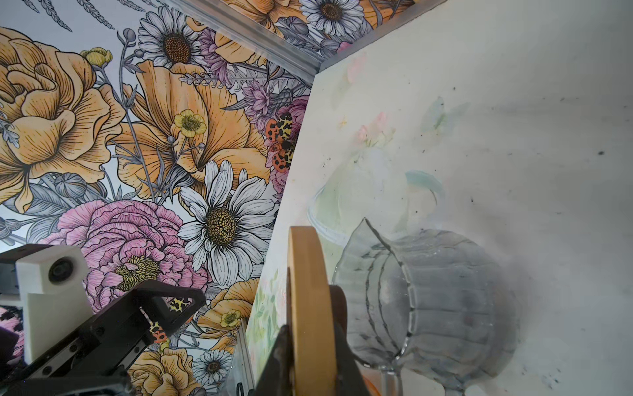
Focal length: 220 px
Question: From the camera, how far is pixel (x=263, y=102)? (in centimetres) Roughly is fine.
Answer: ~58 centimetres.

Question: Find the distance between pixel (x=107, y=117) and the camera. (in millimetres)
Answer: ~465 millimetres.

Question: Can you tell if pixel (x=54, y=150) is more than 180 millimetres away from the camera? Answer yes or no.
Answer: Yes.

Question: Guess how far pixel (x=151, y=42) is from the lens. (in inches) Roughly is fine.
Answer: ~18 inches.

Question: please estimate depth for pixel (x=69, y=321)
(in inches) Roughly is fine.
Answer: ~8 inches.

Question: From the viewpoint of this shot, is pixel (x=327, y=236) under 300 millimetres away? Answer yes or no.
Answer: No.

